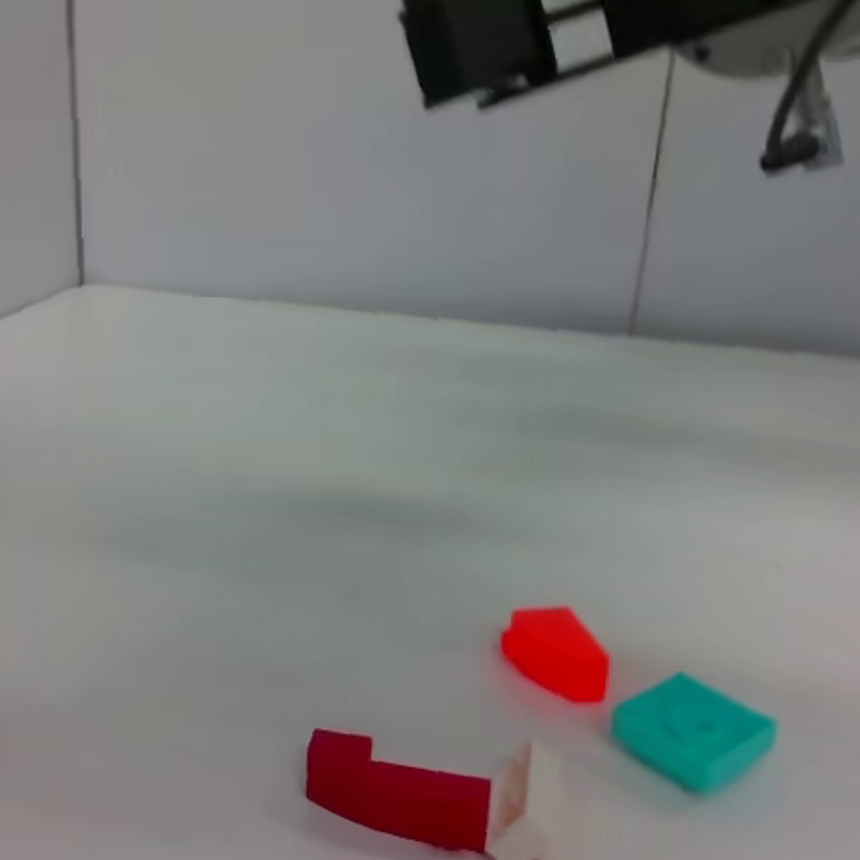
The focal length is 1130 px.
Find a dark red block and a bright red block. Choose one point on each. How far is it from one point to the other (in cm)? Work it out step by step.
Dark red block: at (437, 808), depth: about 28.0 cm
Bright red block: at (552, 649), depth: about 34.6 cm
Difference across the image: about 5.1 cm
Depth difference = 34.6 - 28.0 = 6.6 cm
Distance = sqrt(difference across the image^2 + depth difference^2) = sqrt(5.1^2 + 6.6^2) = 8.3 cm
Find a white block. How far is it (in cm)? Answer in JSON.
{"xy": [524, 840], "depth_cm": 27.1}
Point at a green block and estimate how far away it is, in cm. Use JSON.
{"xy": [684, 729], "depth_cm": 31.0}
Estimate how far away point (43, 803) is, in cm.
29.3
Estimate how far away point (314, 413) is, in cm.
58.3
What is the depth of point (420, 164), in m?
0.759
